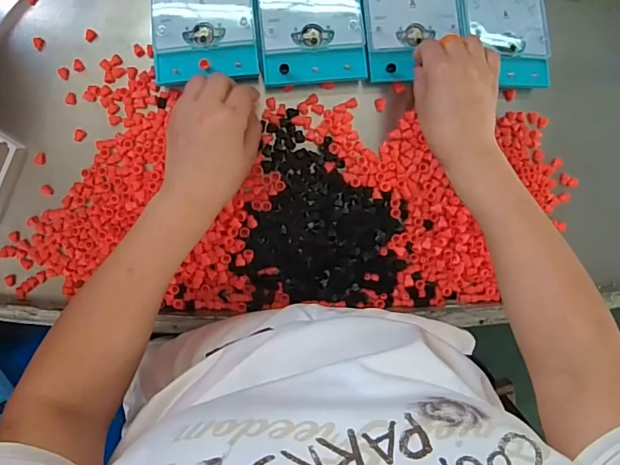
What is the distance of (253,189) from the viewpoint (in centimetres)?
49.0

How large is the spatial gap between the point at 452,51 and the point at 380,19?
0.284ft

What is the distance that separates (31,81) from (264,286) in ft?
1.07

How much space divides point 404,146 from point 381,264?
119 millimetres

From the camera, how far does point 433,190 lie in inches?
20.00

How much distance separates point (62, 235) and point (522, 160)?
49.0cm

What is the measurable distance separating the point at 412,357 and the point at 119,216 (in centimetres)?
31.2

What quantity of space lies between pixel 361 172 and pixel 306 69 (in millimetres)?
114

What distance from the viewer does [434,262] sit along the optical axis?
20.45 inches

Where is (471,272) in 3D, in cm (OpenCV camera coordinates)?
(17.1, 4.5, 52.2)

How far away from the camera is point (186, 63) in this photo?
0.45 metres

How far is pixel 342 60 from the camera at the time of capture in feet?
1.53

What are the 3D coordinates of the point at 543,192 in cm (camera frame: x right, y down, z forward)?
(25.8, -3.8, 52.3)

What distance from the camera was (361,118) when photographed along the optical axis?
1.641ft

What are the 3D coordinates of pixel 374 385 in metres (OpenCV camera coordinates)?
(0.039, 0.091, 0.293)

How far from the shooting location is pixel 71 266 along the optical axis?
484mm

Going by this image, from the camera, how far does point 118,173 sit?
1.563 ft

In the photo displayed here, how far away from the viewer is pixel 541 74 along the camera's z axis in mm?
486
